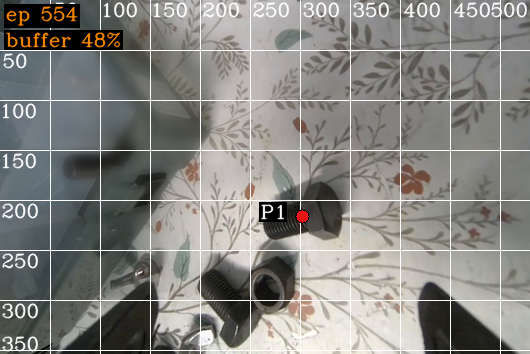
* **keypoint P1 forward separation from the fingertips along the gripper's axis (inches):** 1.6
